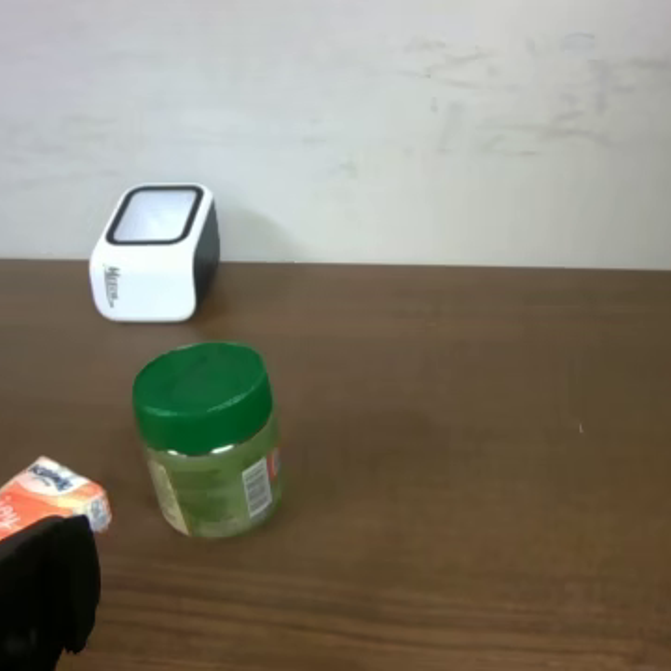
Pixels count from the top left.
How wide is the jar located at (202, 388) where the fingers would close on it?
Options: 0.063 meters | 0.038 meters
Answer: 0.063 meters
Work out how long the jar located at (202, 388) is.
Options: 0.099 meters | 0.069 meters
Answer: 0.099 meters
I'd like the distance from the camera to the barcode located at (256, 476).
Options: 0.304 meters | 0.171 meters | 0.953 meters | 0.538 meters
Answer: 0.304 meters
